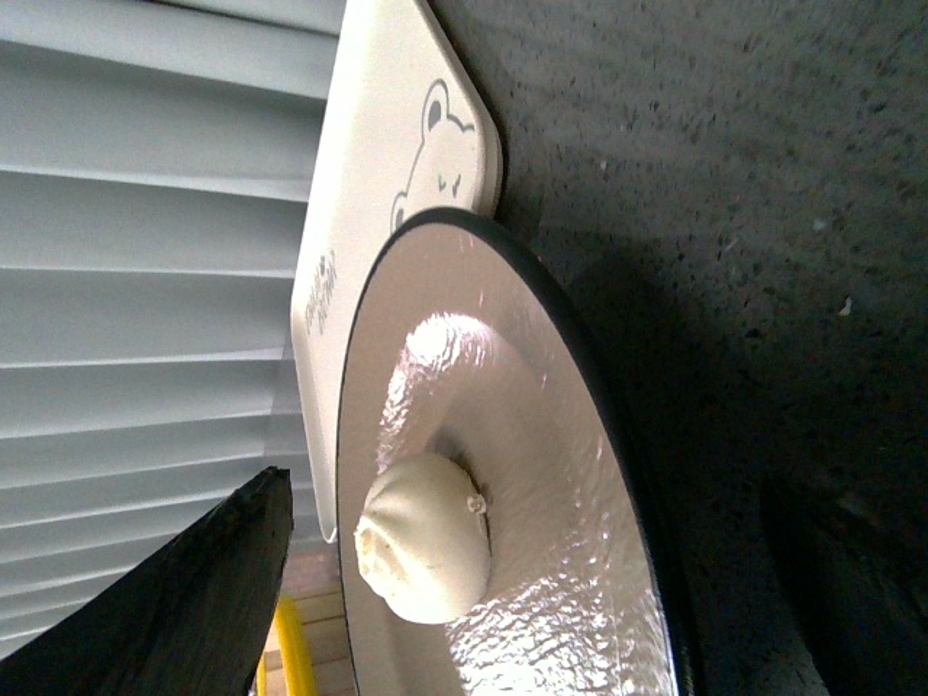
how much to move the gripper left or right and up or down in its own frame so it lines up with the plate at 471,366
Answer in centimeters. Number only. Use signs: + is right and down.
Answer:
-0.6, 3.0
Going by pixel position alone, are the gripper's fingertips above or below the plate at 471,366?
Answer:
below
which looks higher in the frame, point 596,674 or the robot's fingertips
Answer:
the robot's fingertips
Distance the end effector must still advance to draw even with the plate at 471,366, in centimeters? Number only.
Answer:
8.9
